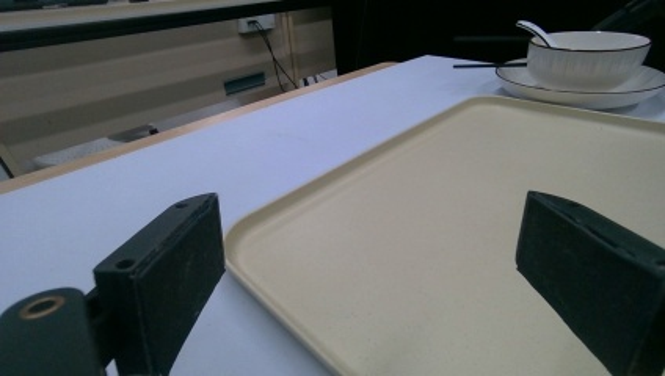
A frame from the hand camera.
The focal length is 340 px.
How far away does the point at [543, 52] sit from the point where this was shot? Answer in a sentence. From where the picture was taken, the point at [543, 52] is about 14.7 in away.
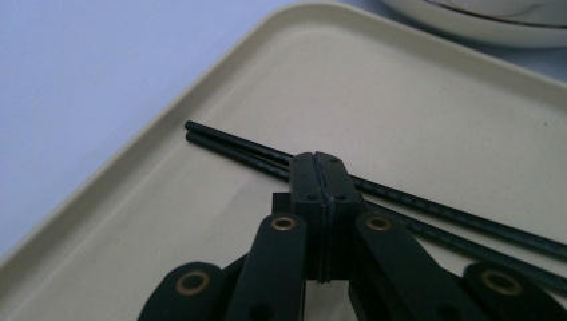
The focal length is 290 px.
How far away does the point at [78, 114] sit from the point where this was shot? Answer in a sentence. From where the picture was taken, the point at [78, 114] is about 5.4 in away.
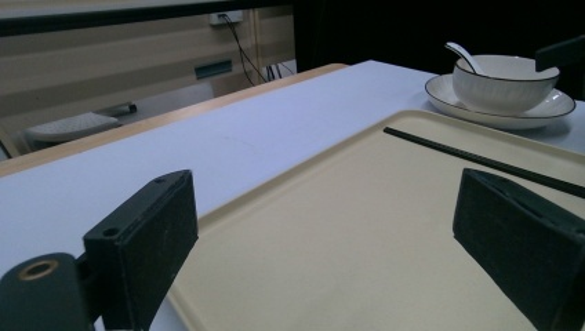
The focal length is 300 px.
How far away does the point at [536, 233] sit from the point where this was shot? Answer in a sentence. From where the picture was taken, the point at [536, 233] is about 2.6 in away.
